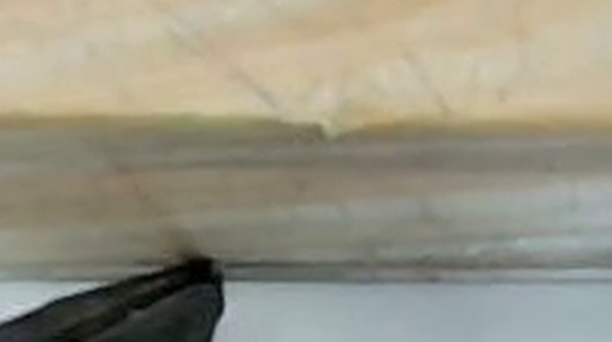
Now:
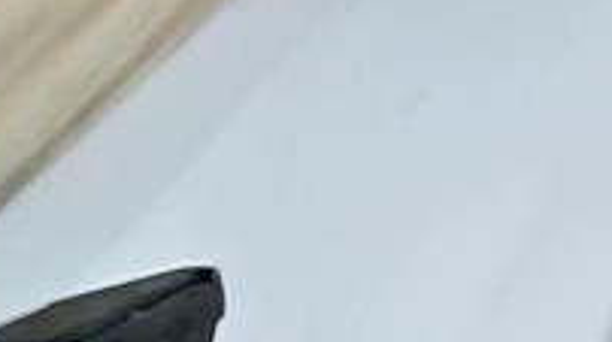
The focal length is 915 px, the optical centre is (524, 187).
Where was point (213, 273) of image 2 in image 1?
on the gripper
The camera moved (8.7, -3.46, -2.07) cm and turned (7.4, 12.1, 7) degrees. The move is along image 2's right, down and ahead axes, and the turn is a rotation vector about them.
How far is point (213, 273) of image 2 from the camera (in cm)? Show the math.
In image 1: it moves with the camera, so can't triangulate
Estimated depth ≈ 9.9 cm
